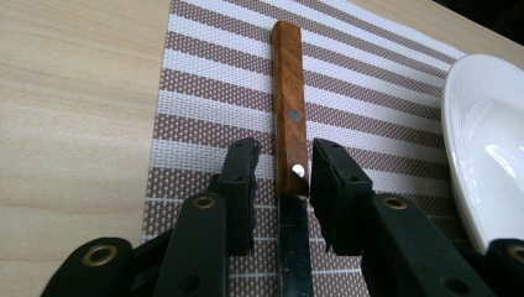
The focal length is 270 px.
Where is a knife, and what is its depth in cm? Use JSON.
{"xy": [293, 264], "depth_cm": 8.5}
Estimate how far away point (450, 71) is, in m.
0.149
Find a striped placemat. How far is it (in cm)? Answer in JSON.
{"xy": [377, 66], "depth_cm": 18.7}
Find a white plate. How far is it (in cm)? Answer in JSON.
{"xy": [482, 105], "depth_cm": 17.1}
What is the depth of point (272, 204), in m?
0.096
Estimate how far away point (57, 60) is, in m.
0.099
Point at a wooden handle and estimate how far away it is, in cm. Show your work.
Location: (288, 74)
Opposite edges: (273, 109), (304, 108)
Apparent size = √((304 - 273)² + (109 - 108)²) = 31 px
Physical size ≈ 1.4 cm
Distance from the camera = focal length × physical size / apparent size = 270 × 1.4 / 31 = 12.2 cm
